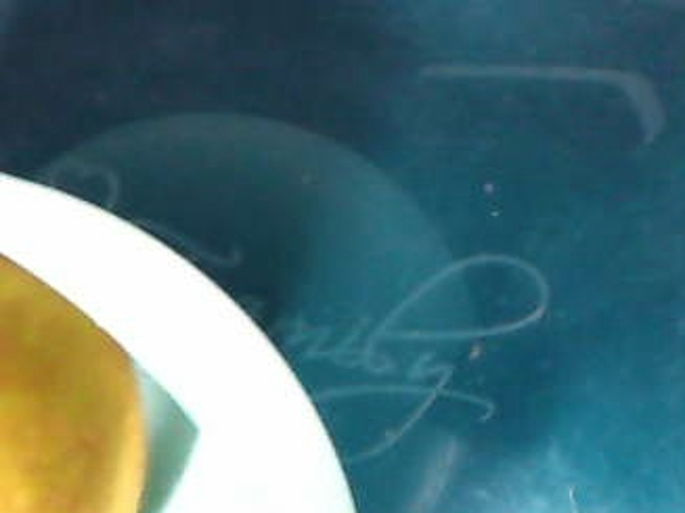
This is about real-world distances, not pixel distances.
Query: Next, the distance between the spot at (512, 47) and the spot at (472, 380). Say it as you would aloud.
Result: Five centimetres
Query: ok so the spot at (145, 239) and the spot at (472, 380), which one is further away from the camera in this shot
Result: The spot at (472, 380)
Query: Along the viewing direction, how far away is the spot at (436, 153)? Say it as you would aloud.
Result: Fifteen centimetres
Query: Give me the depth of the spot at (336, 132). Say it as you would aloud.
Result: Fifteen centimetres
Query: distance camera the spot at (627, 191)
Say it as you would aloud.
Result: Fourteen centimetres
